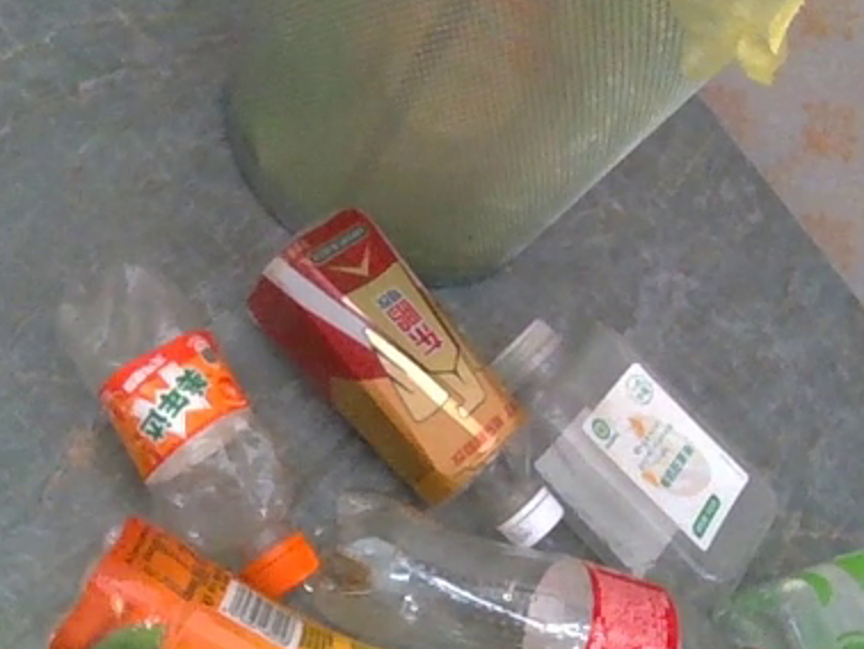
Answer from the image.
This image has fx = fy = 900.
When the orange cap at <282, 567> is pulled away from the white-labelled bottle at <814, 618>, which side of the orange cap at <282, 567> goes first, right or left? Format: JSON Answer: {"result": "left"}
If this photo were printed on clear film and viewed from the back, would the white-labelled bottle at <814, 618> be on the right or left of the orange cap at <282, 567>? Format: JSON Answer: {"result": "left"}
